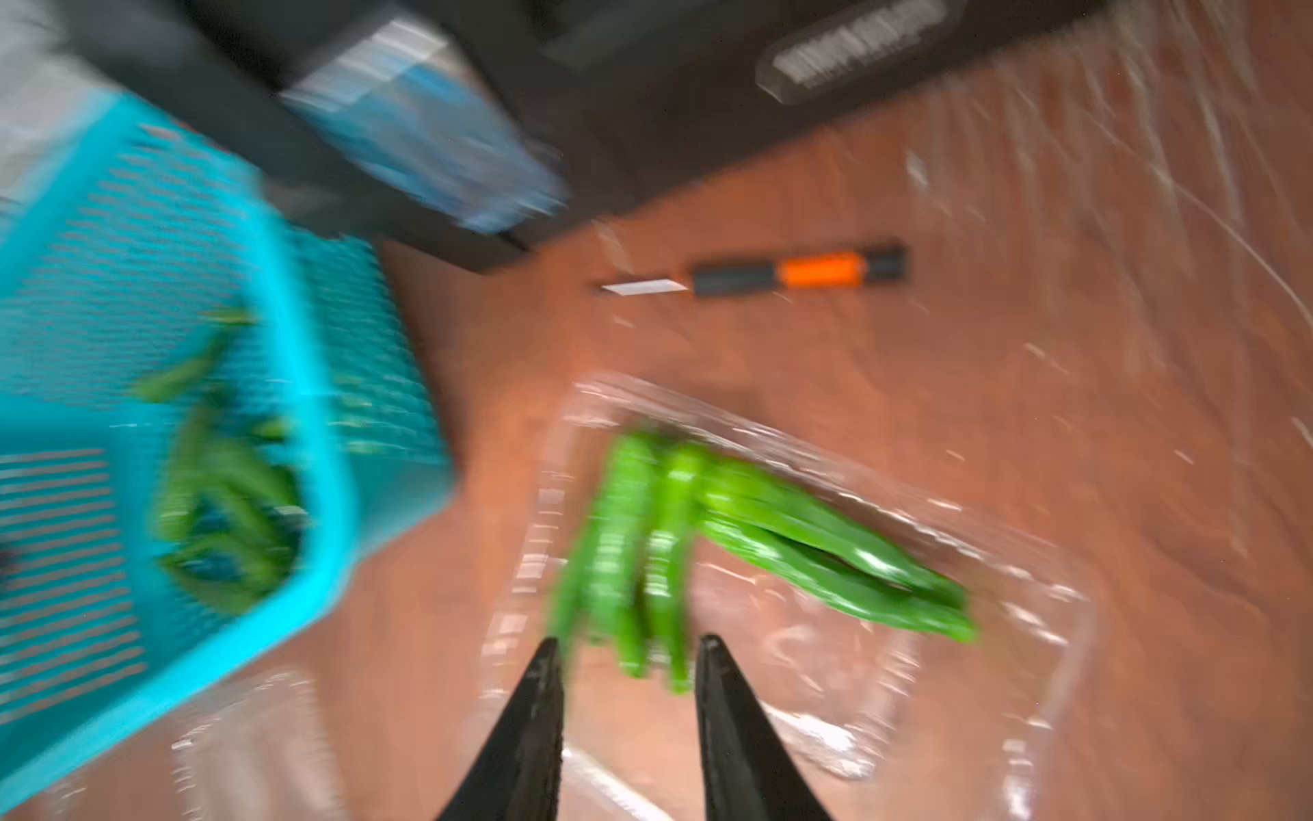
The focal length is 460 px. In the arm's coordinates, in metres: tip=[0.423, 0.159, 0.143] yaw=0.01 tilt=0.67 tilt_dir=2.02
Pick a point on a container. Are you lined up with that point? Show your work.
Container: pixel (913, 722)
Where the gripper would land if it went straight down: (732, 562)
Error right in the picture ≈ 0.071 m
Error up in the picture ≈ -0.055 m
Picture right, in the arm's axes = (cos(yaw), sin(yaw)) = (cos(0.01), sin(0.01)) = (1.000, 0.010)
Picture up, in the arm's axes = (-sin(yaw), cos(yaw)) = (-0.010, 1.000)
Move = error right · picture right + error up · picture up = 0.071 · (1.000, 0.010) + (-0.055) · (-0.010, 1.000) = (0.072, -0.054) m
Goal = tip + move = (0.423, 0.159) + (0.072, -0.054) = (0.495, 0.105) m
Distance to move = √(0.072² + (-0.054)²) = 0.090 m
Lined up (within 0.02 m)? 0.090 ≥ 0.02, so no
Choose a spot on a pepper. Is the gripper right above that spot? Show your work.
Pepper: pixel (845, 588)
Where the gripper would land if it went straight down: (732, 562)
Error right in the picture ≈ 0.047 m
Error up in the picture ≈ -0.003 m
Picture right, in the arm's axes = (cos(yaw), sin(yaw)) = (cos(0.01), sin(0.01)) = (1.000, 0.010)
Picture up, in the arm's axes = (-sin(yaw), cos(yaw)) = (-0.010, 1.000)
Move = error right · picture right + error up · picture up = 0.047 · (1.000, 0.010) + (-0.003) · (-0.010, 1.000) = (0.047, -0.003) m
Goal = tip + move = (0.423, 0.159) + (0.047, -0.003) = (0.470, 0.156) m
Distance to move = √(0.047² + (-0.003)²) = 0.047 m
Lined up (within 0.02 m)? 0.047 ≥ 0.02, so no
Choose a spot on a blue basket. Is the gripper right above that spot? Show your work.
Blue basket: pixel (148, 241)
Where the gripper would land if it went straight down: (732, 562)
Error right in the picture ≈ -0.324 m
Error up in the picture ≈ 0.161 m
Picture right, in the arm's axes = (cos(yaw), sin(yaw)) = (cos(0.01), sin(0.01)) = (1.000, 0.010)
Picture up, in the arm's axes = (-sin(yaw), cos(yaw)) = (-0.010, 1.000)
Move = error right · picture right + error up · picture up = -0.324 · (1.000, 0.010) + 0.161 · (-0.010, 1.000) = (-0.326, 0.158) m
Goal = tip + move = (0.423, 0.159) + (-0.326, 0.158) = (0.097, 0.317) m
Distance to move = √((-0.326)² + 0.158²) = 0.362 m
Lined up (within 0.02 m)? 0.362 ≥ 0.02, so no
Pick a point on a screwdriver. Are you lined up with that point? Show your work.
Screwdriver: pixel (845, 269)
Where the gripper would land if it went straight down: (732, 562)
Error right in the picture ≈ 0.053 m
Error up in the picture ≈ 0.121 m
Picture right, in the arm's axes = (cos(yaw), sin(yaw)) = (cos(0.01), sin(0.01)) = (1.000, 0.010)
Picture up, in the arm's axes = (-sin(yaw), cos(yaw)) = (-0.010, 1.000)
Move = error right · picture right + error up · picture up = 0.053 · (1.000, 0.010) + 0.121 · (-0.010, 1.000) = (0.052, 0.122) m
Goal = tip + move = (0.423, 0.159) + (0.052, 0.122) = (0.475, 0.281) m
Distance to move = √(0.052² + 0.122²) = 0.133 m
Lined up (within 0.02 m)? 0.133 ≥ 0.02, so no
